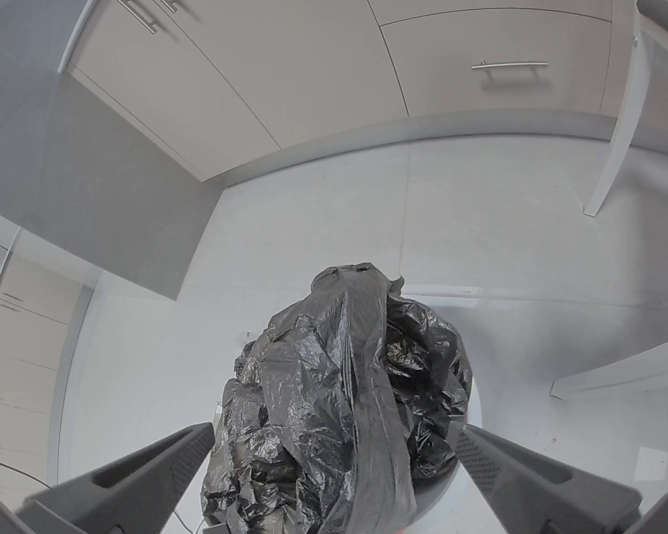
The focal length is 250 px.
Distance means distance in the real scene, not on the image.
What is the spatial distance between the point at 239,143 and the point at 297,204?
27.4 cm

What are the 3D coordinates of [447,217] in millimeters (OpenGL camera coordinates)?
(244, 111, -511)

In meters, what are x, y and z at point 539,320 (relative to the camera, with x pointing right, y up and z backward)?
(0.353, -0.079, -0.345)

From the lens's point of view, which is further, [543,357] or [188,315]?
[188,315]

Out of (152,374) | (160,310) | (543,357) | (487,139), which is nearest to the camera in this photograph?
(543,357)

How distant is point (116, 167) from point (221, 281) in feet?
1.706

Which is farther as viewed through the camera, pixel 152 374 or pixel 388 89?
pixel 152 374

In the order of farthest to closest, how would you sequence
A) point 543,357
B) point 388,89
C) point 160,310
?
point 160,310, point 388,89, point 543,357

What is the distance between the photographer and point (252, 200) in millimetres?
865

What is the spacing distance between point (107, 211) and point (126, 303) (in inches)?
27.62

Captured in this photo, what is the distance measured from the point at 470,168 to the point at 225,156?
0.736 meters

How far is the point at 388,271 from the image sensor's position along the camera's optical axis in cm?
51.4

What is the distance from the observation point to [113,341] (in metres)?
0.970

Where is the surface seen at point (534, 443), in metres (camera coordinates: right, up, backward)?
(0.318, -0.259, -0.257)

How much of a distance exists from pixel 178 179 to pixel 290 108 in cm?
52.4

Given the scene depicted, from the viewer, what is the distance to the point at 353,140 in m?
0.703

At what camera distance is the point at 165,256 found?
0.773 meters

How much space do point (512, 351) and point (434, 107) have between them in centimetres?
53.3

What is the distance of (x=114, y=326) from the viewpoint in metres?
1.021

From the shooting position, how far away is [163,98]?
1.840 feet

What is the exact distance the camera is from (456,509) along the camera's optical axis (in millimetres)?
251

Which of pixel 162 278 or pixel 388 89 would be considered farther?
pixel 162 278

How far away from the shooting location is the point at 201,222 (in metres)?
0.920
